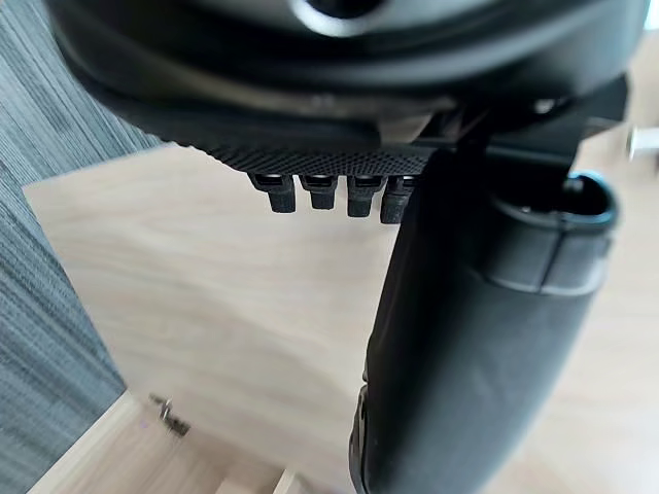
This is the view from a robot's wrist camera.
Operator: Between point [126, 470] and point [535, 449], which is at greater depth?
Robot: Point [126, 470].
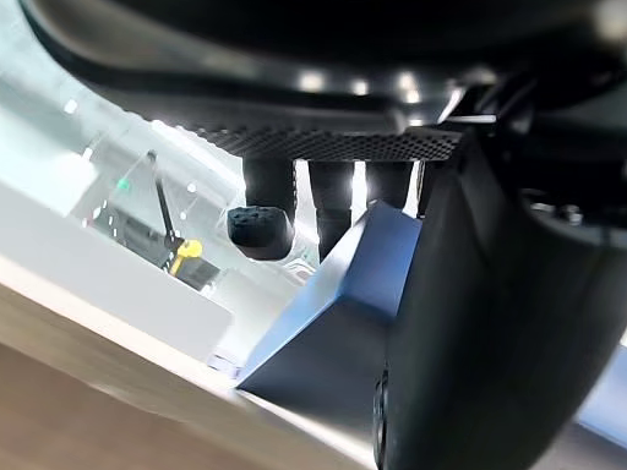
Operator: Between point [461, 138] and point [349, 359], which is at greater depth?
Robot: Point [349, 359].
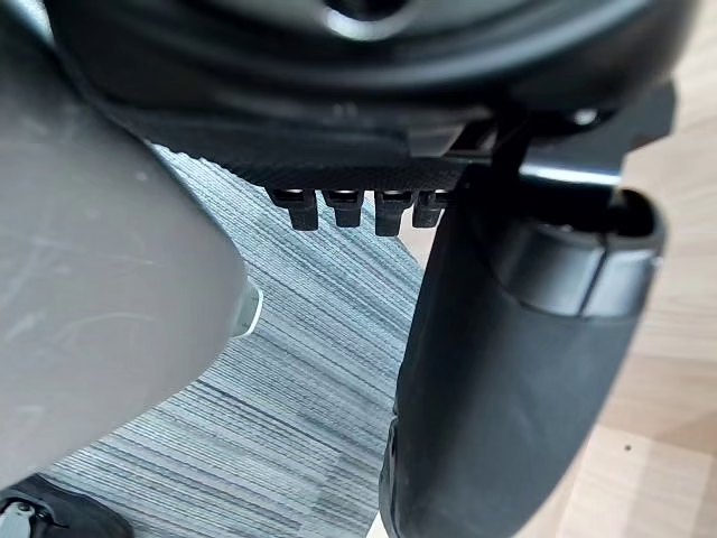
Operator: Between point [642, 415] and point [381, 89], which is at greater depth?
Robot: Point [642, 415].
